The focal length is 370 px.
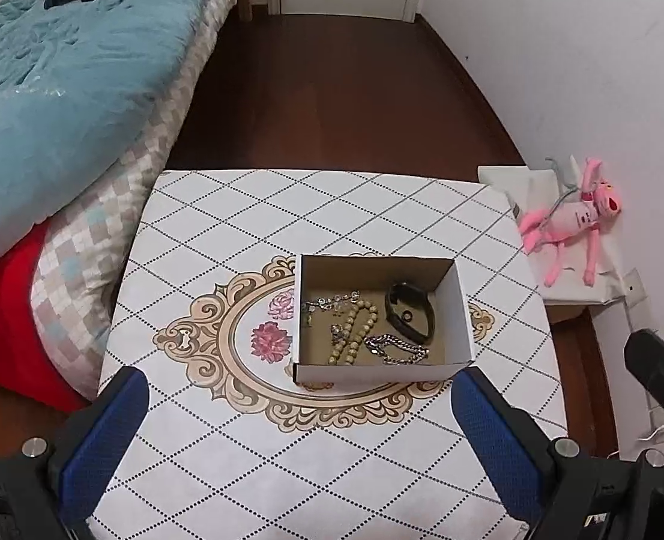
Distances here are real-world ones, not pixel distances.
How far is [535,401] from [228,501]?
37.5 cm

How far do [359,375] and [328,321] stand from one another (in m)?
0.09

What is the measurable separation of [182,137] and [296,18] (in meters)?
1.27

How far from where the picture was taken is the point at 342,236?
1.603ft

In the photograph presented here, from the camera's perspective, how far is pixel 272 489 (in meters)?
0.32

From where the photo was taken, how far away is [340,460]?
346 millimetres

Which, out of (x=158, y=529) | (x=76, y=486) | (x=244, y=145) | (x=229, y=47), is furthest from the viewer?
(x=229, y=47)

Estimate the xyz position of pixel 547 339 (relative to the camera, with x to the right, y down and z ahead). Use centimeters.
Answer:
(29.6, 9.4, 43.7)

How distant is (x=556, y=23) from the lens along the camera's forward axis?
81.9cm

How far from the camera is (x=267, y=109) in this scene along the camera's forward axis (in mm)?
1325

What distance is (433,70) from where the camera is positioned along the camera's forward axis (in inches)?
64.64

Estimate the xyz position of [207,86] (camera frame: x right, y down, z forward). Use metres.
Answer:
(-0.527, -0.799, 1.392)

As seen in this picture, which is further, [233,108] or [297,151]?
[233,108]

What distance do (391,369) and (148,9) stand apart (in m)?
0.85

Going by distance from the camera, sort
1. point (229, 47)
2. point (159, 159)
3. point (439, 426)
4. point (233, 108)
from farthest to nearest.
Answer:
point (229, 47)
point (233, 108)
point (159, 159)
point (439, 426)

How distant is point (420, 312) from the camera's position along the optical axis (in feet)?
1.44

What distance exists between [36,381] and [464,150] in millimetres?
1473

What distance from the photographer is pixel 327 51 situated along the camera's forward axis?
163.1 centimetres

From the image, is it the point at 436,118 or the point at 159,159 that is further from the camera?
the point at 436,118

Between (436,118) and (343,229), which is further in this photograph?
(436,118)

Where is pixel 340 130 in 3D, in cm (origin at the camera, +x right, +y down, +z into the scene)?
(3.8, -51.1, 129.1)

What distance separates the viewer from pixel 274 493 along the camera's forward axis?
1.052 ft

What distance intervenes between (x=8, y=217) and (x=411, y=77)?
170.6 cm
